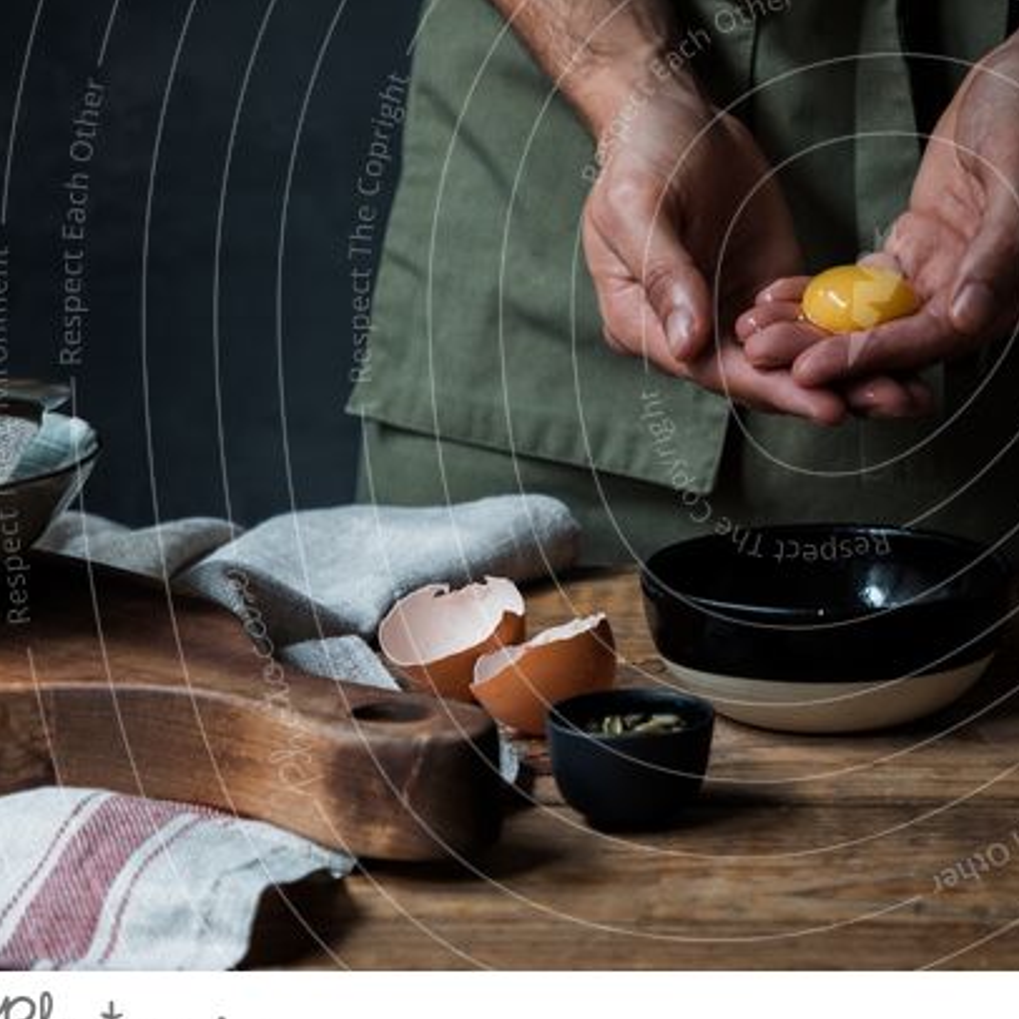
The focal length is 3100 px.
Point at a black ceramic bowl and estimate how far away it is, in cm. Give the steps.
Position in the image: (826, 623)
Edges: (648, 618), (1002, 623)
Size in the image = sqrt((1002 - 648)**2 + (623 - 618)**2) = 354 px
Physical size ~ 12.2 cm
Depth = focal length * physical size / size in the image = 3100 * 12.2 / 354 = 106.8 cm
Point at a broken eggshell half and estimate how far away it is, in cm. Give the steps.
Position in the image: (450, 633)
Edges: (387, 661), (523, 598)
Size in the image = sqrt((523 - 387)**2 + (661 - 598)**2) = 150 px
Physical size ~ 5.5 cm
Depth = focal length * physical size / size in the image = 3100 * 5.5 / 150 = 113.7 cm
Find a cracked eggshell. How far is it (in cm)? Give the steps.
Position in the image: (545, 671)
Edges: (480, 704), (613, 636)
Size in the image = sqrt((613 - 480)**2 + (704 - 636)**2) = 149 px
Physical size ~ 5.2 cm
Depth = focal length * physical size / size in the image = 3100 * 5.2 / 149 = 108.2 cm
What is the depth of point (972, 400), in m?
1.409
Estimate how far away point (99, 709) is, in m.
1.016
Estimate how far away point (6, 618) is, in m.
1.064
